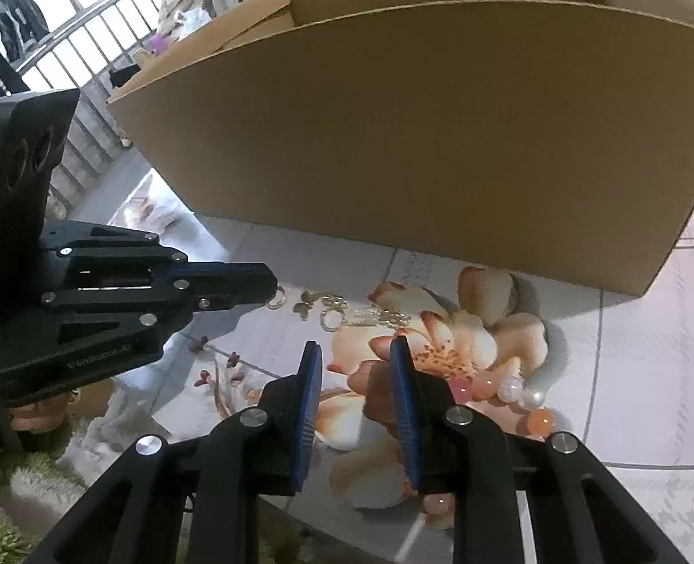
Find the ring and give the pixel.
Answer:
(276,298)

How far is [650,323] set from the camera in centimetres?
10.5

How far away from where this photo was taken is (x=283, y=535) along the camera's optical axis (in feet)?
0.373

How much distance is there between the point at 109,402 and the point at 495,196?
0.803 feet

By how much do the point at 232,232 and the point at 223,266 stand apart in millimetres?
69

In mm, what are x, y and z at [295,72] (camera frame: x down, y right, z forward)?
(-66, -17, 96)

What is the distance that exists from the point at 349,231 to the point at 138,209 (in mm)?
248

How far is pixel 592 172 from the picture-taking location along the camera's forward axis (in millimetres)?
80

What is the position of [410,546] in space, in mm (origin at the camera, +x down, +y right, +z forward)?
(95, 22, 98)

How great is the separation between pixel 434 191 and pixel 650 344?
4.35 inches

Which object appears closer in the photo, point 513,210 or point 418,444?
point 418,444

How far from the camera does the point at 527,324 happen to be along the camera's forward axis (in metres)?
0.129

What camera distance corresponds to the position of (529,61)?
0.062 metres

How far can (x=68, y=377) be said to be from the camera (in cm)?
8.9

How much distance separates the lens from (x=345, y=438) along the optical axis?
0.130 meters

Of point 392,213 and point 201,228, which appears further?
point 201,228

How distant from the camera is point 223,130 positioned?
14.1 centimetres

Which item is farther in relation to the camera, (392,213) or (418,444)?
(392,213)
